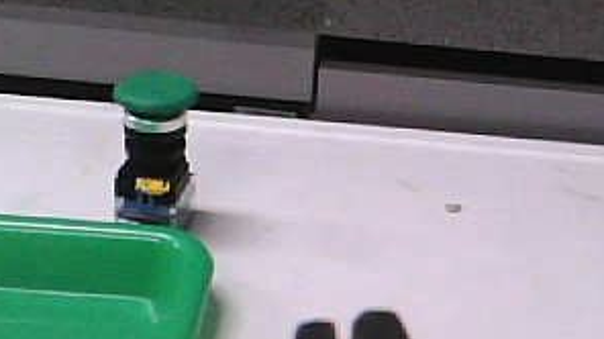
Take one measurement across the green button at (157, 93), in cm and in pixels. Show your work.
True size ≈ 3.7 cm
Edge pixels: (115, 93), (196, 93)
Size in pixels = 196 − 115 = 81 px
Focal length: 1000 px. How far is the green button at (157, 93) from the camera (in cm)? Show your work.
Depth = focal length × true size / size in pixels = 1000 × 3.7 / 81 = 45.7 cm
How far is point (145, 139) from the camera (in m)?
0.47
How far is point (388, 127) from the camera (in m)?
0.63
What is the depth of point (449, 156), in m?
0.60
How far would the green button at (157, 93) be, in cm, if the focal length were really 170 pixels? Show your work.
Depth = focal length × true size / size in pixels = 170 × 3.7 / 81 = 7.8 cm
